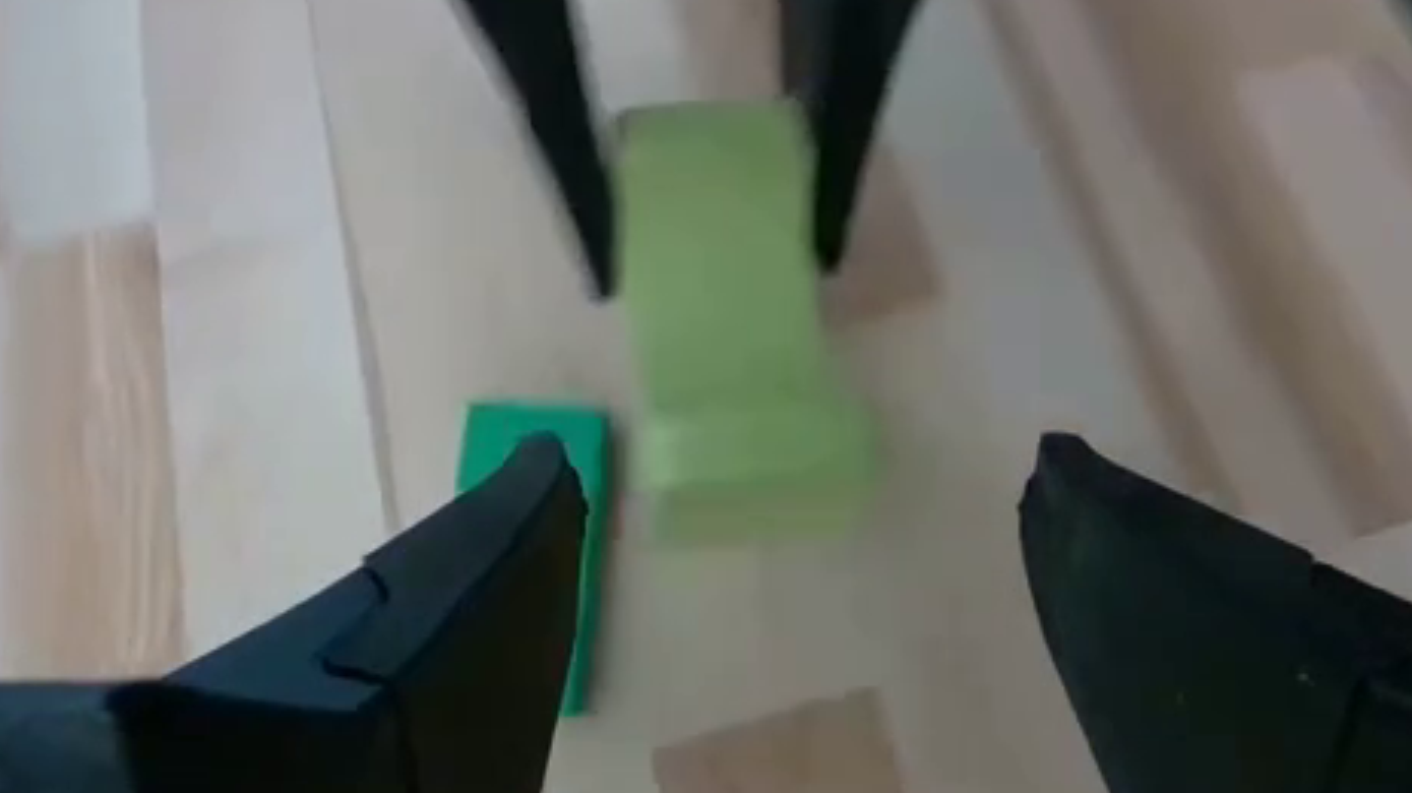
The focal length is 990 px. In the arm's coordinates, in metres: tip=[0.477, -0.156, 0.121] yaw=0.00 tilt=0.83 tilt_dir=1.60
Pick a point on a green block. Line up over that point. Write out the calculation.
Green block: at (587, 419)
Going straight down, the gripper lands at: (780, 644)
Offset right in the image ≈ -0.040 m
Offset up in the image ≈ 0.044 m
Image right, in the arm's axes = (cos(yaw), sin(yaw)) = (cos(0.00), sin(0.00)) = (1.000, 0.000)
Image up, in the arm's axes = (-sin(yaw), cos(yaw)) = (0.000, 1.000)
Move = offset right · image right + offset up · image up = -0.040 · (1.000, 0.000) + 0.044 · (0.000, 1.000) = (-0.040, 0.044) m
Target = tip + move = (0.477, -0.156) + (-0.040, 0.044) = (0.437, -0.112) m
Length of the move = √((-0.040)² + 0.044²) = 0.059 m
Already lined up (within 0.02 m)? 0.059 ≥ 0.02, so no
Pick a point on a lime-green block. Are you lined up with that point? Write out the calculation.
Lime-green block: at (754, 434)
Going straight down, the gripper lands at: (780, 644)
Offset right in the image ≈ -0.005 m
Offset up in the image ≈ 0.020 m
Image right, in the arm's axes = (cos(yaw), sin(yaw)) = (cos(0.00), sin(0.00)) = (1.000, 0.000)
Image up, in the arm's axes = (-sin(yaw), cos(yaw)) = (0.000, 1.000)
Move = offset right · image right + offset up · image up = -0.005 · (1.000, 0.000) + 0.020 · (0.000, 1.000) = (-0.005, 0.020) m
Target = tip + move = (0.477, -0.156) + (-0.005, 0.020) = (0.472, -0.136) m
Length of the move = √((-0.005)² + 0.020²) = 0.021 m
Lined up (within 0.02 m)? 0.021 ≥ 0.02, so no
